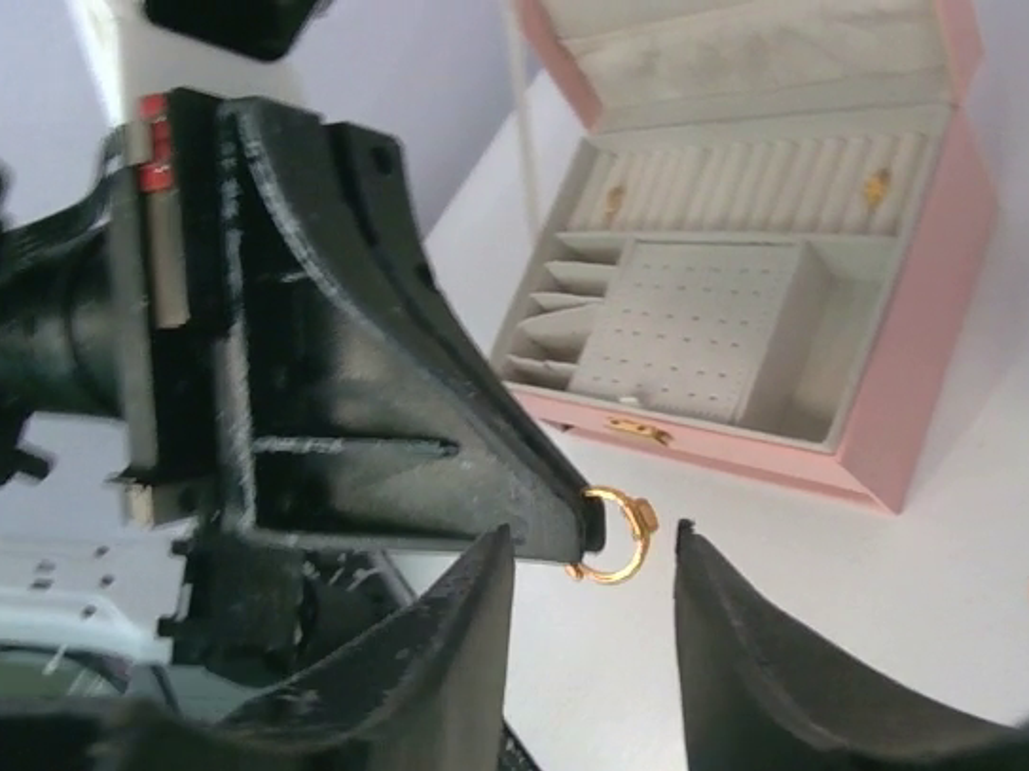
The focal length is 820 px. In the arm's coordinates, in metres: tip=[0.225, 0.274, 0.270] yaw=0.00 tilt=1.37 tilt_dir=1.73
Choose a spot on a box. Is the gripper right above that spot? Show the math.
Box: at (747, 288)
Where the gripper would land: (973, 699)
Offset right in the image ≈ -0.052 m
Offset up in the image ≈ 0.186 m
Image right, in the arm's axes = (cos(yaw), sin(yaw)) = (cos(0.00), sin(0.00)) = (1.000, 0.000)
Image up, in the arm's axes = (-sin(yaw), cos(yaw)) = (0.000, 1.000)
Move = offset right · image right + offset up · image up = -0.052 · (1.000, 0.000) + 0.186 · (0.000, 1.000) = (-0.052, 0.186) m
Target = tip + move = (0.225, 0.274) + (-0.052, 0.186) = (0.173, 0.460) m
Distance to move = √((-0.052)² + 0.186²) = 0.193 m
Lined up (within 0.02 m)? 0.193 ≥ 0.02, so no
